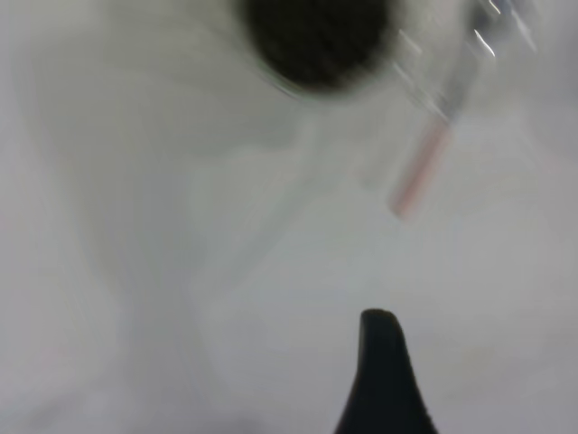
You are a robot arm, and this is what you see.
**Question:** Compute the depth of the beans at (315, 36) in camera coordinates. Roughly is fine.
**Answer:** 28 cm or so.

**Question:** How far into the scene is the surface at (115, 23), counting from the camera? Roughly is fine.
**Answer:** About 31 cm.

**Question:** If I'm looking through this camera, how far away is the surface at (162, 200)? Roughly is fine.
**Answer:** It's 35 cm away.

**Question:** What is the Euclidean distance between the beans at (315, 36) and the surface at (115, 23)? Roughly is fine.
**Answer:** They're about 12 cm apart.

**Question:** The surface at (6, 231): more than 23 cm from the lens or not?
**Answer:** yes

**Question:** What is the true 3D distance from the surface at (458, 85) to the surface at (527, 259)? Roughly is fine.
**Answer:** Roughly 15 cm in a straight line.

